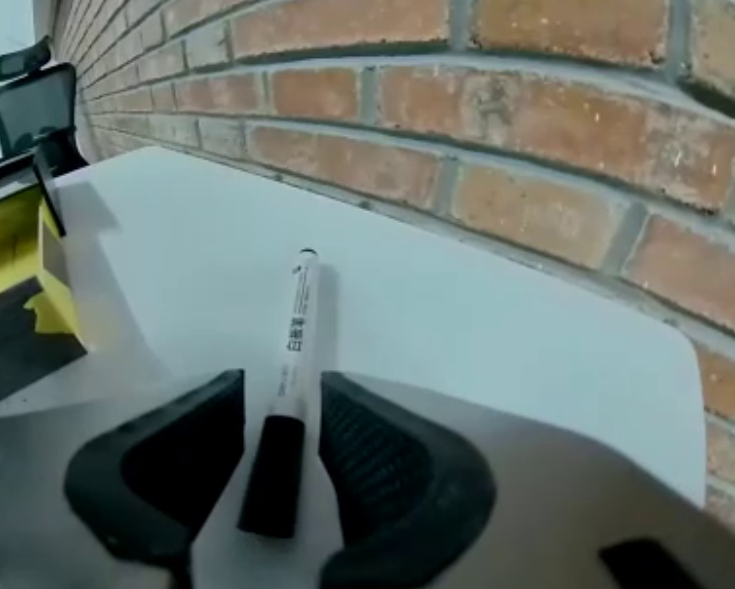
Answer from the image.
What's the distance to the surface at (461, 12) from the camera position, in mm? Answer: 125 millimeters
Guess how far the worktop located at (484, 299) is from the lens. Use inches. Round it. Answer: 7 inches
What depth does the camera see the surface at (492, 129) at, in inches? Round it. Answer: 6 inches
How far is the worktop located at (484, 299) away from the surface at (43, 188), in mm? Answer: 372 millimeters
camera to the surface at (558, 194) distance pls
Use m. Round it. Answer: 0.16 meters
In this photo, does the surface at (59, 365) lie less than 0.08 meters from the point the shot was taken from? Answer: No
